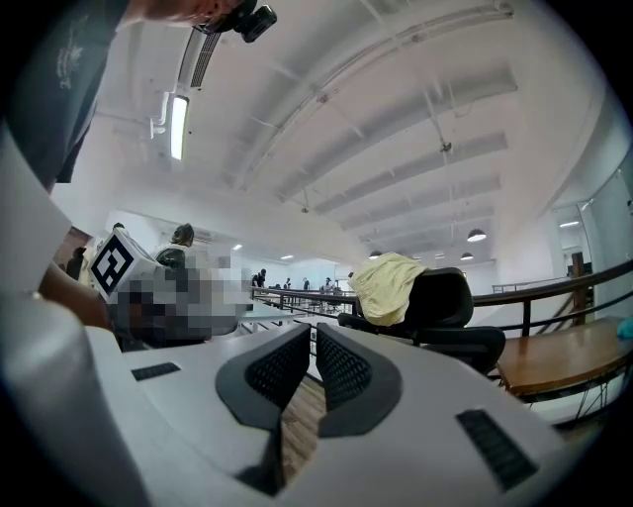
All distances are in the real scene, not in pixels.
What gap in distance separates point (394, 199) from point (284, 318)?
447.4 cm

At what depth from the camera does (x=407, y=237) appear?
19.093ft

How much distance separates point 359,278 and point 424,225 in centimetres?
620.2

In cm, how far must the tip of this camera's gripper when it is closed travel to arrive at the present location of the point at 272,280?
574.9

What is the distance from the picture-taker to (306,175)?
11.538ft

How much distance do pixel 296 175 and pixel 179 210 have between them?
3094 mm

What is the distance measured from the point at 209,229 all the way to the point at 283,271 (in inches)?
121.89

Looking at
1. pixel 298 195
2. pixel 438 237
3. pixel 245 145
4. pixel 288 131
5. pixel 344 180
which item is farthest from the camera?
pixel 438 237

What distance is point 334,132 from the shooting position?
2296mm

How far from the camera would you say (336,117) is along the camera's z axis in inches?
78.74

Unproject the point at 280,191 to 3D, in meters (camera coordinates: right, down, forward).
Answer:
(-1.073, -1.733, 4.139)

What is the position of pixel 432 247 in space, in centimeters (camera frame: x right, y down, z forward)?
(510.1, -16.4, 563.3)

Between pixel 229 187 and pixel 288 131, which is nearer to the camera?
pixel 288 131

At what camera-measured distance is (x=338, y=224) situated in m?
5.918

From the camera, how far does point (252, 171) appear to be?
2.940m

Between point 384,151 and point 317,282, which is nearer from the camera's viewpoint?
point 384,151

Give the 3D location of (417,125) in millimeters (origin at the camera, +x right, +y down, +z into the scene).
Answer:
(1789, -2228, 1875)

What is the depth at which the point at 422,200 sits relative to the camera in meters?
3.933

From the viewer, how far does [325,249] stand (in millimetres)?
5623

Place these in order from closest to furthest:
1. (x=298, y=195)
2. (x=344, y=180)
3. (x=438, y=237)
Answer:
(x=344, y=180), (x=298, y=195), (x=438, y=237)

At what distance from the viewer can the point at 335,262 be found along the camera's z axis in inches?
236.69

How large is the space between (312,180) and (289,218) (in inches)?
63.26

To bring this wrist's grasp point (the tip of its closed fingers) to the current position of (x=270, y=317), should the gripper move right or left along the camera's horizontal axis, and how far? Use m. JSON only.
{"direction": "left", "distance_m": 0.541}

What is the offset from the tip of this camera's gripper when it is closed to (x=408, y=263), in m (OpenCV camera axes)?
(0.194, -0.026, 0.169)

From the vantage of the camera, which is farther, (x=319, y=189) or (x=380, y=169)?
(x=319, y=189)

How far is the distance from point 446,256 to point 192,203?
9.043 m

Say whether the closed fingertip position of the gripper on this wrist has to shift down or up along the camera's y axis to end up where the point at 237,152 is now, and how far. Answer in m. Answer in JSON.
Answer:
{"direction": "up", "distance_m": 2.062}
